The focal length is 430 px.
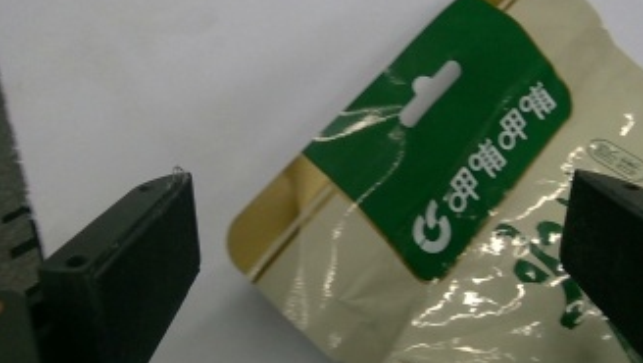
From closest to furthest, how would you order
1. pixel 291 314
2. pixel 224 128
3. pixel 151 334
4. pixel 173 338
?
pixel 151 334
pixel 291 314
pixel 173 338
pixel 224 128

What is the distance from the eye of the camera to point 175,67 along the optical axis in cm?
16.2

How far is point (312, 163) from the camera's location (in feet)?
0.35

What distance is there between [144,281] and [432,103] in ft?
0.27

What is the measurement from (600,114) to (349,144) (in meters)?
0.09

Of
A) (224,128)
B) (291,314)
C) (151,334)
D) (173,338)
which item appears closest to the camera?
(151,334)

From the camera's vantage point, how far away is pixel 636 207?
0.241 feet

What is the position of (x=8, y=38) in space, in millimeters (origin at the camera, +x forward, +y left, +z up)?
(179, 132, 60)

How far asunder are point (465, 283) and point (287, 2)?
0.414 ft

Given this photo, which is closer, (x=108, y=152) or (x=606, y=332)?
(x=606, y=332)

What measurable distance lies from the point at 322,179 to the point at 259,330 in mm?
46

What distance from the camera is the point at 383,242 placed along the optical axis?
4.21 inches

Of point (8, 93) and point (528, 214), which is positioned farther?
point (8, 93)

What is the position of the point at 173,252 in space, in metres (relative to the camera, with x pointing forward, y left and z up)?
(0.084, 0.029, -0.014)

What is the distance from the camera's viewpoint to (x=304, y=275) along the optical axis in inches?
3.94

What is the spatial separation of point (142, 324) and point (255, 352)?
0.05 m

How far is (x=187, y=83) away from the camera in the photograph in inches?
6.22

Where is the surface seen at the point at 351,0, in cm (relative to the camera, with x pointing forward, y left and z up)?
(16.6, -1.2, 7.2)

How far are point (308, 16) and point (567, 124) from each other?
0.332 feet

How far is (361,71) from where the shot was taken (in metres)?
0.15

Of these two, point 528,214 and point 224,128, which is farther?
point 224,128

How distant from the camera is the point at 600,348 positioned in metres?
0.10

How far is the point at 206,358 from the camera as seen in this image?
0.12 metres
